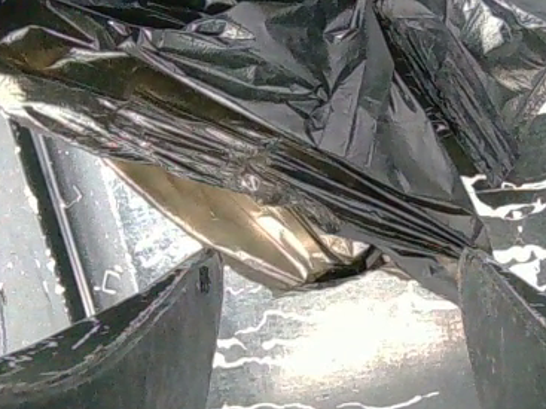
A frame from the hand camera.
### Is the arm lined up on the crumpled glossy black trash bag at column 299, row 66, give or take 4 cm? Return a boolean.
true

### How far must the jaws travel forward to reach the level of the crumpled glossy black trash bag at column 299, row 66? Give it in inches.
2.5 in

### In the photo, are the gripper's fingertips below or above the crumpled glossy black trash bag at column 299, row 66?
below

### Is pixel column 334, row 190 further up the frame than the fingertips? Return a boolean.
true

